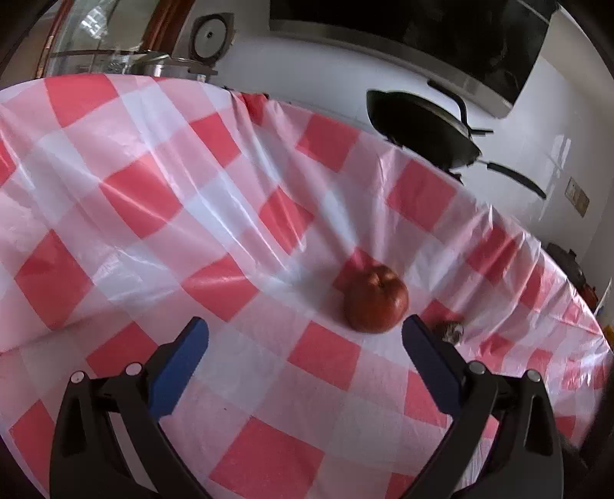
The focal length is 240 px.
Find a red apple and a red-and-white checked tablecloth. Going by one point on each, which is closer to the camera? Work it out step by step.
Red apple: pixel (376, 298), depth ~ 20.4 cm
Red-and-white checked tablecloth: pixel (161, 238), depth ~ 16.0 cm
Compare the depths: 16.0 < 20.4
Answer: red-and-white checked tablecloth
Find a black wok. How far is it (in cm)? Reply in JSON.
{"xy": [418, 123], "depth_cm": 37.5}
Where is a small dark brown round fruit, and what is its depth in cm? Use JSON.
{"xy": [451, 331], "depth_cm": 23.0}
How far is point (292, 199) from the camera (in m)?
0.26
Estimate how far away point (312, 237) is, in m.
0.27
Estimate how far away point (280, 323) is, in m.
0.20
